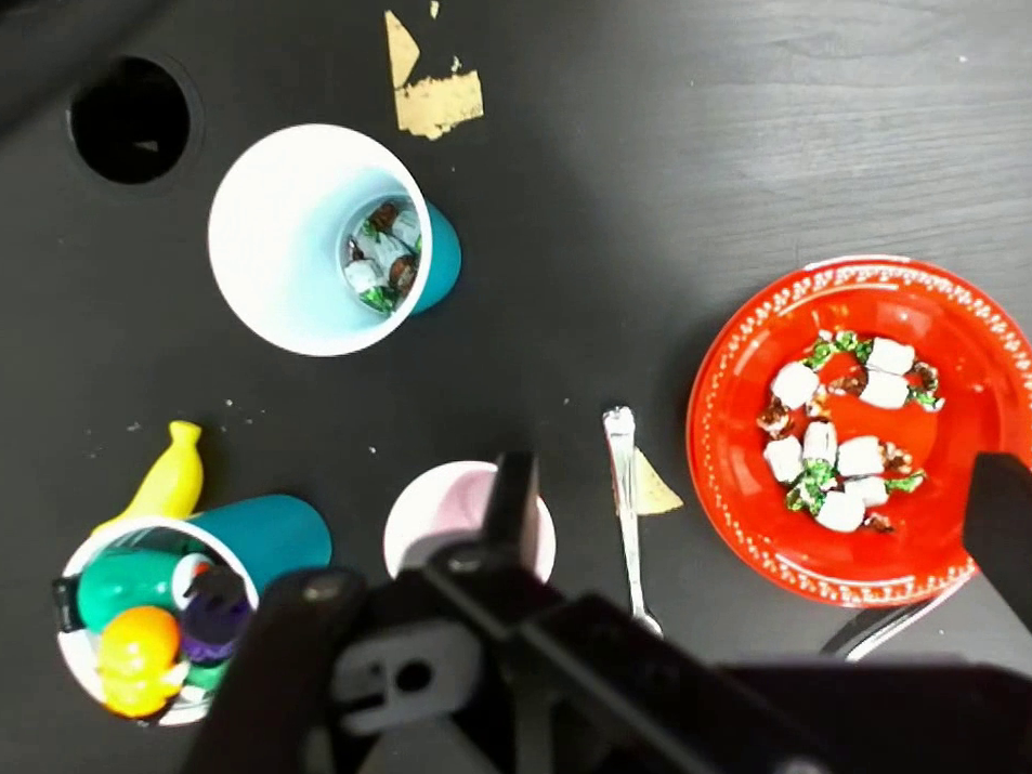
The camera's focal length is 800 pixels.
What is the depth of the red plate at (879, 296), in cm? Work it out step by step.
Real span ≈ 17.4 cm
Edge pixels: (758, 570), (972, 286)
Span in the image = √((972 - 758)² + (570 - 286)²) = 356 px
Depth = focal length × real span / span in the image = 800 × 17.4 / 356 = 39.1 cm
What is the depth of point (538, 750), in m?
0.100
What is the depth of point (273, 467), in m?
0.472
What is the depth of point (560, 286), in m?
0.447
